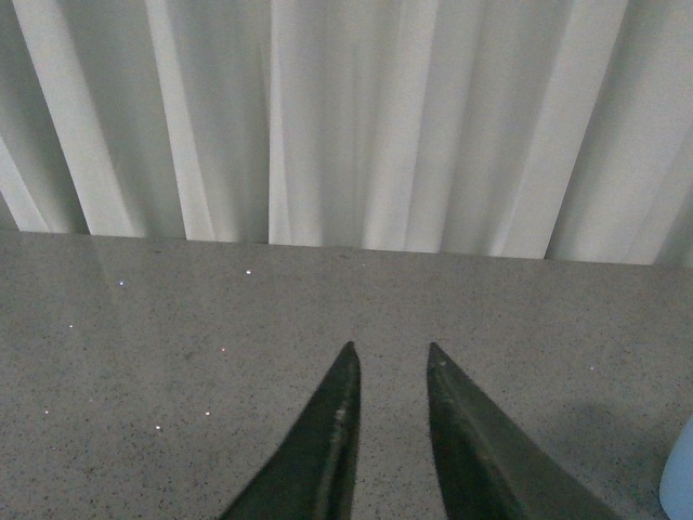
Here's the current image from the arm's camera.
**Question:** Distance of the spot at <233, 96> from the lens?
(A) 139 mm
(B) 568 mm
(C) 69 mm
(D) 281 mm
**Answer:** B

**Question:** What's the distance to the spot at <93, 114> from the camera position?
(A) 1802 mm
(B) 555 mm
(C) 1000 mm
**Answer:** B

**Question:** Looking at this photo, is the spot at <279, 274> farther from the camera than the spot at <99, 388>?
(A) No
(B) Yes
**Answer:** B

